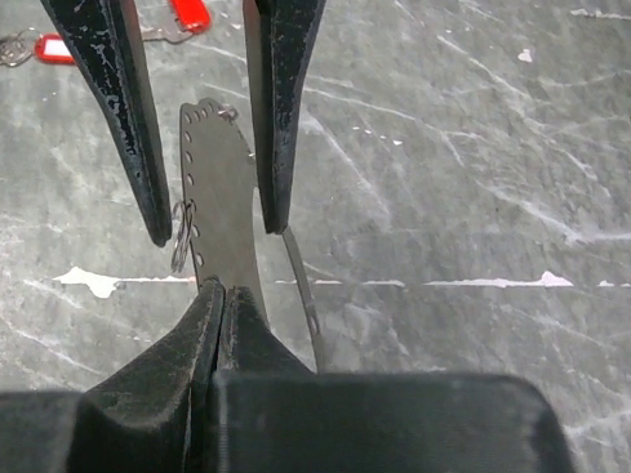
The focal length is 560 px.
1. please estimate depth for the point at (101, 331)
31.5 cm
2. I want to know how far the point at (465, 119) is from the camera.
41.6 cm
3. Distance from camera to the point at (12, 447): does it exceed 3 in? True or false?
false
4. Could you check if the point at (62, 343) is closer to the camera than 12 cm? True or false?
false
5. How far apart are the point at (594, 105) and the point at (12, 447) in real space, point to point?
48.4 cm
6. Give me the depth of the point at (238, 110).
37.9 cm
